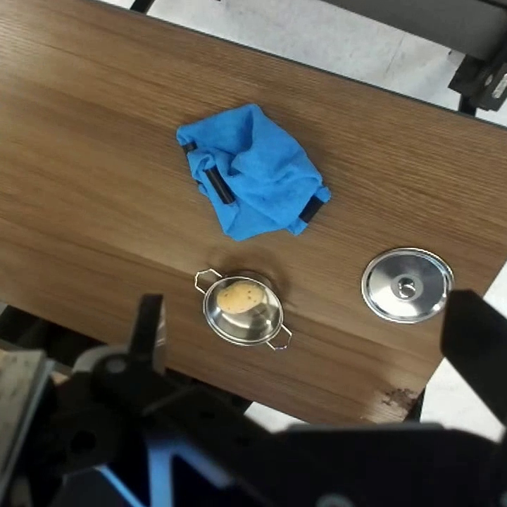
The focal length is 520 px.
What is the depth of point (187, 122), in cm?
57.6
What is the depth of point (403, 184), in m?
0.545
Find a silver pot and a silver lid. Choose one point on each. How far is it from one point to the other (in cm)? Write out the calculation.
Silver pot: pixel (249, 328), depth ≈ 66.3 cm
Silver lid: pixel (408, 279), depth ≈ 58.6 cm
Gap in the image plane ≈ 18.9 cm
Depth gap = 66.3 - 58.6 = 7.7 cm
Straight-line distance = √(gap in the image plane² + depth gap²) = √(18.9² + 7.7²) = 20.4 cm
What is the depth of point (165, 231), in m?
0.641
